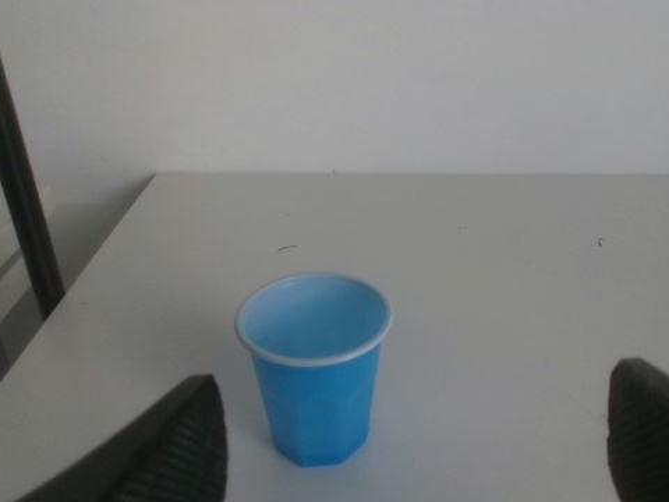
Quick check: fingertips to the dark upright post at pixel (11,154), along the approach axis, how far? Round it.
30 cm
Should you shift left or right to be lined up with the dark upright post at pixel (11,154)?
left
